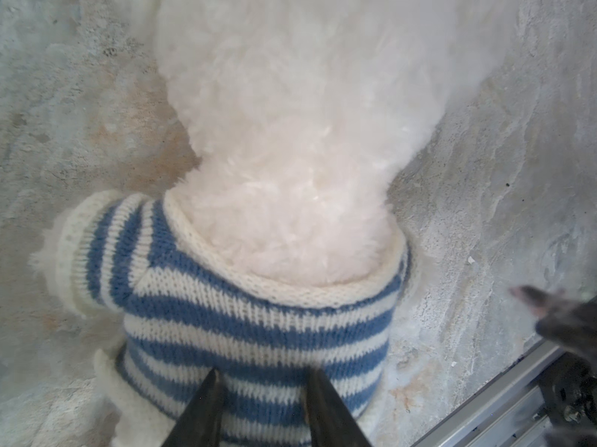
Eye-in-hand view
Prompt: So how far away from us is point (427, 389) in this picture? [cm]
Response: about 21.6 cm

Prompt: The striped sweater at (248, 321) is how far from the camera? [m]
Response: about 0.079 m

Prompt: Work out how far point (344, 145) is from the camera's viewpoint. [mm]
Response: about 85 mm

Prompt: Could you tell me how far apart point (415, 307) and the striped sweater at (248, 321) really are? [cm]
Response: about 17.6 cm

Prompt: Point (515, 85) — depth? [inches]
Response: about 10.3 in

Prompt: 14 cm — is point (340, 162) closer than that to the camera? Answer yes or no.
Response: yes

